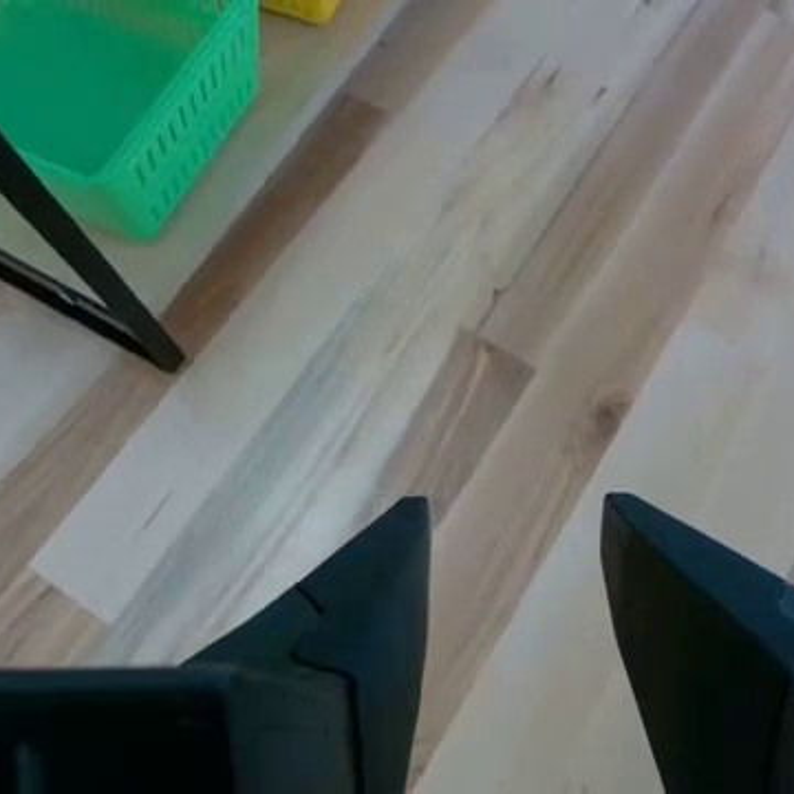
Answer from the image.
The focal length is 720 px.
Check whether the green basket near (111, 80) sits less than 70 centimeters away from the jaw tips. yes
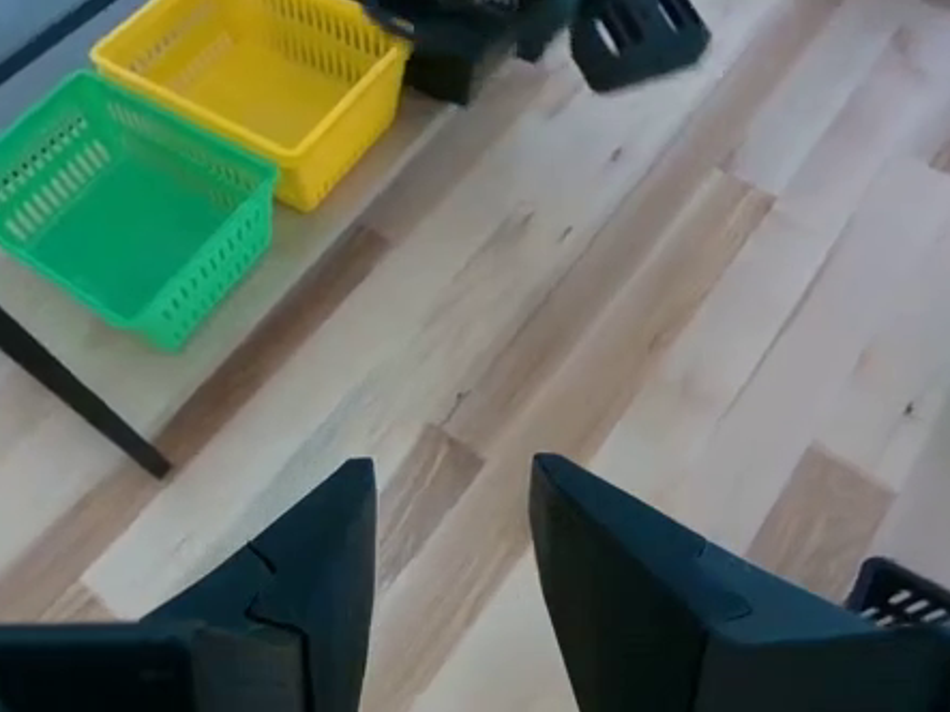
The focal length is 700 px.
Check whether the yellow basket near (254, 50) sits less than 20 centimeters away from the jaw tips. no
